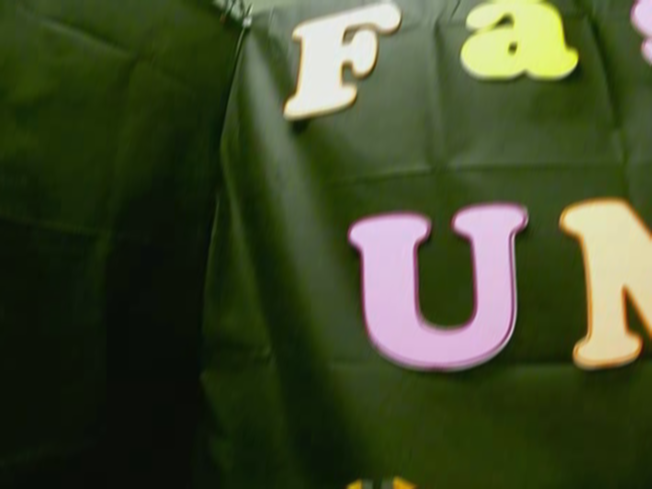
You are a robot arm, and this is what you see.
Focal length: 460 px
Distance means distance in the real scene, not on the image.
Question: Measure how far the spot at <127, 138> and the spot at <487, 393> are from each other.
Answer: 0.786 m.

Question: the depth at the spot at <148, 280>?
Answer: 0.753 m.

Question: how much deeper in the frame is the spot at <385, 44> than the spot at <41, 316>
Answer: 0.298 m.

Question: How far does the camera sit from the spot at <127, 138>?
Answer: 0.721 m.

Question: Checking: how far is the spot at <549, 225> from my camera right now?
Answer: 0.648 m.

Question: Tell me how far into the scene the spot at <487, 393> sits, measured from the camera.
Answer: 0.657 m.

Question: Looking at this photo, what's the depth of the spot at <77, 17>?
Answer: 0.604 m.

